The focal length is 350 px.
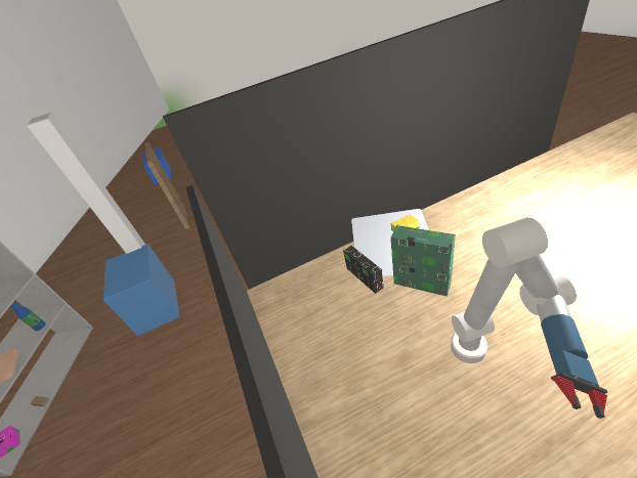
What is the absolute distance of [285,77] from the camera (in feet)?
4.118

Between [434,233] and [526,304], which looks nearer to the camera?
[526,304]

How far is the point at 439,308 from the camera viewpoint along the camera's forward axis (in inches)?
41.58

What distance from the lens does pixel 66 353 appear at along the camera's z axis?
2077 mm

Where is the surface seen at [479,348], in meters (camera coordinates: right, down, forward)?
(0.420, 0.286, 0.905)

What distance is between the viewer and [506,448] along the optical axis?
76.3cm

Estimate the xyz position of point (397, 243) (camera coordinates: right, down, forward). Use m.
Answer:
(0.234, 0.012, 1.022)

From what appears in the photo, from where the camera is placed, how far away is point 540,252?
58.4cm

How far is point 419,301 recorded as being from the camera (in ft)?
3.573

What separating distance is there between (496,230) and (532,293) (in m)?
0.210

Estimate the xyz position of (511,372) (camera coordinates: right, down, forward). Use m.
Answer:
(0.489, 0.337, 0.881)

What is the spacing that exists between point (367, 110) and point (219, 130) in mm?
621

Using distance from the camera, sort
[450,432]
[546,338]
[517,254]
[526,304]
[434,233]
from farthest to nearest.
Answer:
[434,233]
[450,432]
[526,304]
[546,338]
[517,254]

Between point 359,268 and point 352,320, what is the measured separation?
0.172 meters

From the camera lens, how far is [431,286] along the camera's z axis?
3.548 feet

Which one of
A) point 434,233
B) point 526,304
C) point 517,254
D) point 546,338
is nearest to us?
point 517,254

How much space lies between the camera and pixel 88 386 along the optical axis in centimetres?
188.6

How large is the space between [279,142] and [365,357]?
0.876 metres

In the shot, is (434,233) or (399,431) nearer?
(399,431)

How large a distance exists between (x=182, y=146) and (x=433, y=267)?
3.126 ft

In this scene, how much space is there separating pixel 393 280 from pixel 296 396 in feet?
1.548

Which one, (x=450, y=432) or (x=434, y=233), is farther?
(x=434, y=233)

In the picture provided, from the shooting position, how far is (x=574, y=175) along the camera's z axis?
1391mm
